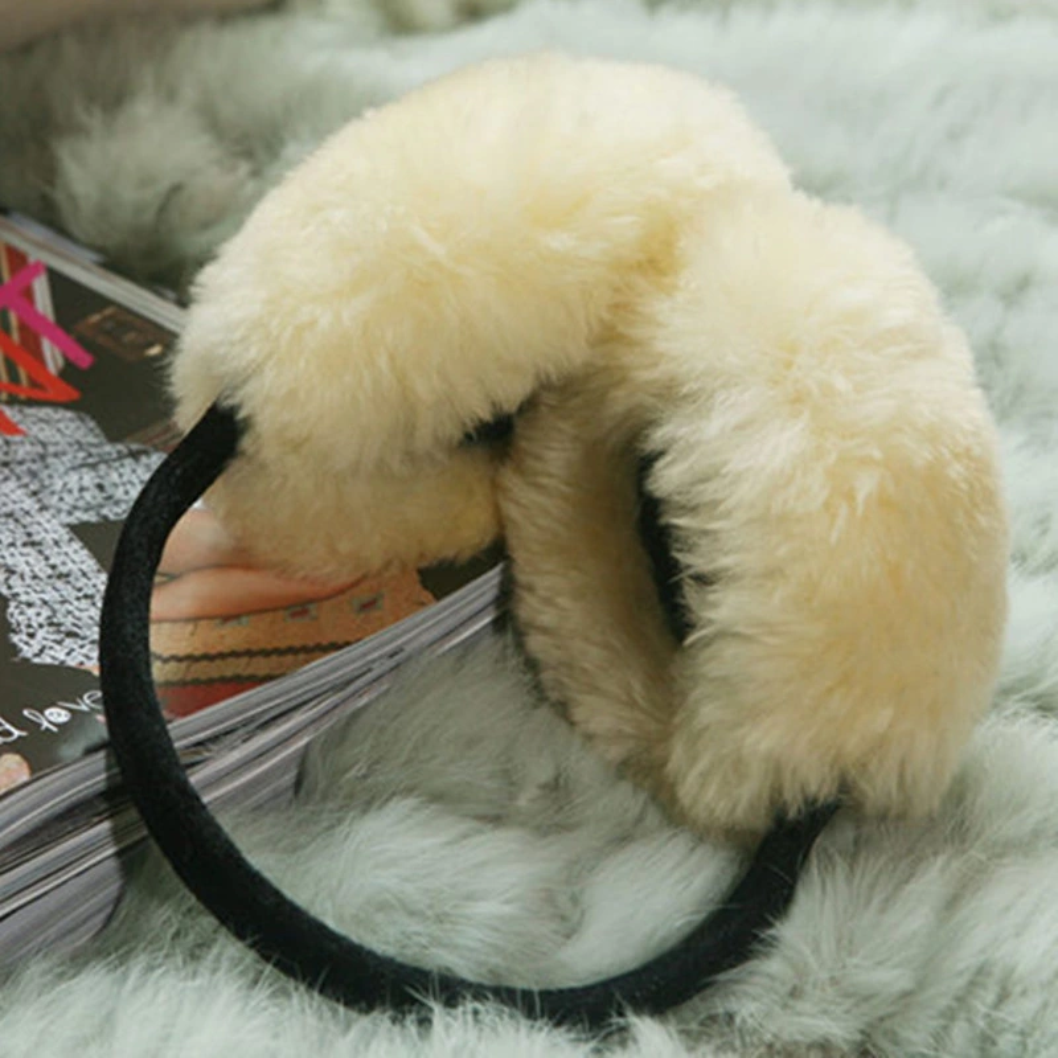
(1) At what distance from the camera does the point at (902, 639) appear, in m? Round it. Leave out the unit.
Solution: 0.34
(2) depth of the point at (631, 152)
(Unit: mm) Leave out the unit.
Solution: 364
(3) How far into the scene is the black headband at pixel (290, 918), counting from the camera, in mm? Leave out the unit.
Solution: 330
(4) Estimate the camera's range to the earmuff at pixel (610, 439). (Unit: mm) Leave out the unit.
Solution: 379
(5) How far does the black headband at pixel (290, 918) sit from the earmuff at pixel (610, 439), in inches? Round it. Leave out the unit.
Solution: 4
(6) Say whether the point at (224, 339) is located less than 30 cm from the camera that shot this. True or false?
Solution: false
